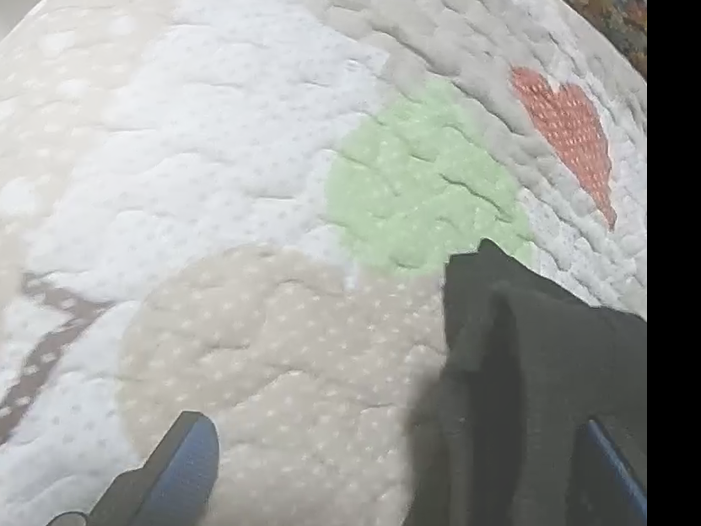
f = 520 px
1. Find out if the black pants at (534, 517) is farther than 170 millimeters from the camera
Nope.
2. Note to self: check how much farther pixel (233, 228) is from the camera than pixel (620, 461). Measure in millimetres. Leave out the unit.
55
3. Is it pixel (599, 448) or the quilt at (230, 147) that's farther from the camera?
quilt at (230, 147)
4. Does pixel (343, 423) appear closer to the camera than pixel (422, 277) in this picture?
Yep.
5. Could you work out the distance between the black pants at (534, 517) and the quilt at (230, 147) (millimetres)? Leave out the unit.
124
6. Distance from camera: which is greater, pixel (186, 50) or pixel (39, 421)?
pixel (186, 50)
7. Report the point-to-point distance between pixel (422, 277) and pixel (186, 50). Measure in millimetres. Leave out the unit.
106
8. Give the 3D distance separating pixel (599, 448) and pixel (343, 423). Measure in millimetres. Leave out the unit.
70
